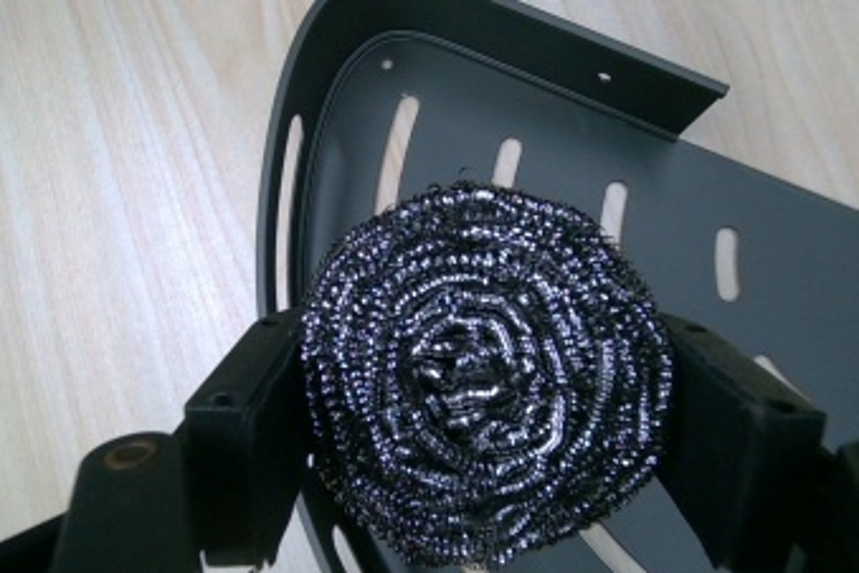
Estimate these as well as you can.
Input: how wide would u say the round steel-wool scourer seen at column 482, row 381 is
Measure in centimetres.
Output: 4.7 centimetres.
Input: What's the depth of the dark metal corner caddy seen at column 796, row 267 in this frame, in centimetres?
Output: 19.0 centimetres.
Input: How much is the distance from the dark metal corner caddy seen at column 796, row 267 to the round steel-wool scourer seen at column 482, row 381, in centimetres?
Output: 17.7 centimetres.
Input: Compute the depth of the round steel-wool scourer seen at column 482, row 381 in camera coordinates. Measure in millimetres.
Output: 64 millimetres.
